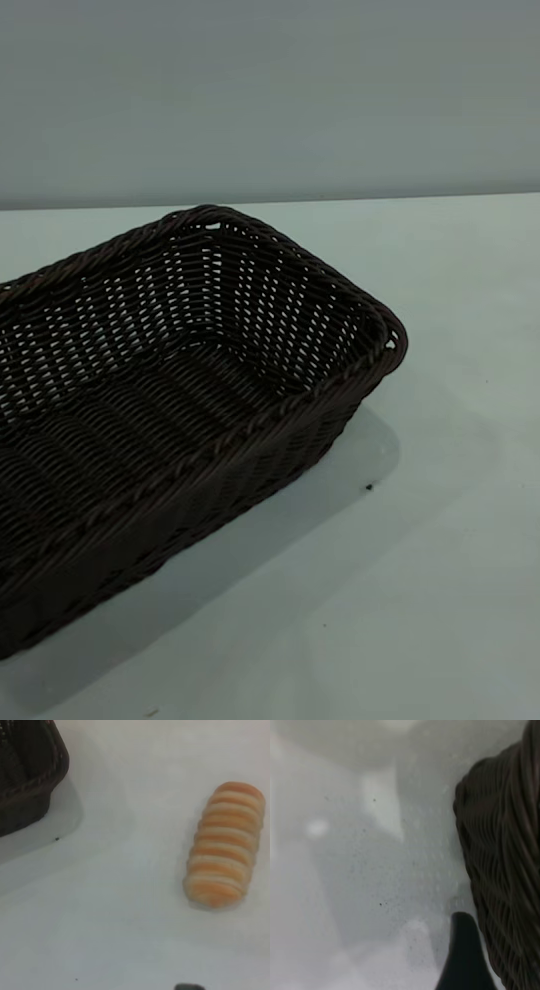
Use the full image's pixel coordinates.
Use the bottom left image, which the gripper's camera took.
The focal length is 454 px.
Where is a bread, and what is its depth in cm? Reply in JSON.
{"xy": [224, 843], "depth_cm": 45.7}
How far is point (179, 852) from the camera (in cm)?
50.2
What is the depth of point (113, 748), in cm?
57.9
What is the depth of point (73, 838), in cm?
52.6
